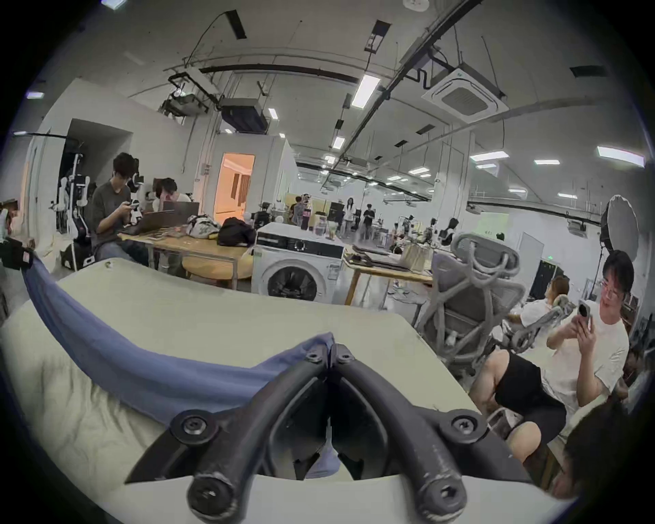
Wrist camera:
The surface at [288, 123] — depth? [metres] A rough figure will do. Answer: 6.63 metres
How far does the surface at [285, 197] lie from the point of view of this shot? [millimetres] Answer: 6947 millimetres
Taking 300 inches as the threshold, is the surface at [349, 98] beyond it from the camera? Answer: No
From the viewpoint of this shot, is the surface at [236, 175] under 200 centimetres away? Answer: No
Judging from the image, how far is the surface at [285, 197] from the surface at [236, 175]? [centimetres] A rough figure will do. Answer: 200 centimetres
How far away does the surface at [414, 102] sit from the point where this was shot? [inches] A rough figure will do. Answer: 165 inches
